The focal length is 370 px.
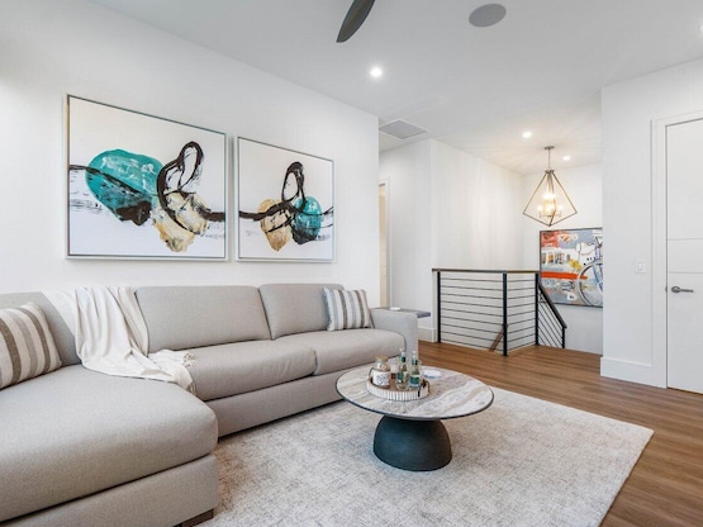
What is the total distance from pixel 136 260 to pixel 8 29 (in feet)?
5.01

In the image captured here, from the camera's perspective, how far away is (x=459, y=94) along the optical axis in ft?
12.4

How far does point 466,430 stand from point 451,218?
11.8 ft

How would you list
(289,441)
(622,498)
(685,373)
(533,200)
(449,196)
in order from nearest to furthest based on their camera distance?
(622,498)
(289,441)
(685,373)
(449,196)
(533,200)

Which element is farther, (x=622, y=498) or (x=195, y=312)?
(x=195, y=312)

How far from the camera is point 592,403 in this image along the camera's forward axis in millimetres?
2858

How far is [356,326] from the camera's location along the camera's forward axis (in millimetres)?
3356

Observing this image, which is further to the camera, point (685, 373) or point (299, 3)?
point (685, 373)

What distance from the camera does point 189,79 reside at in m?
2.93

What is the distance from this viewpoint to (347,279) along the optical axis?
4028mm

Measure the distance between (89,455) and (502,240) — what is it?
6472mm

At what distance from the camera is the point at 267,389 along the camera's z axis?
7.77 feet

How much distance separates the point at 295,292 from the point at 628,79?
12.0 ft

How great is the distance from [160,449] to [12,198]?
1.87m

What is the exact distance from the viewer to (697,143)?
122 inches

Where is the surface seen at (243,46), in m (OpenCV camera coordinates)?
(-0.87, -1.76, 2.98)

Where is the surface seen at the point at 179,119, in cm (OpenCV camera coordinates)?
(-134, -112, 286)

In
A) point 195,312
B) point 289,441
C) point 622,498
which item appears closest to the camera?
point 622,498

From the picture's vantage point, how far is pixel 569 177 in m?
6.46

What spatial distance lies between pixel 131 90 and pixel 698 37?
13.8ft

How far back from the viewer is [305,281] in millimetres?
3666

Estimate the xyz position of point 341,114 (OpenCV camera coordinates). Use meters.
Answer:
(-0.11, -1.62, 4.01)

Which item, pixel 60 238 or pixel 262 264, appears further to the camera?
pixel 262 264
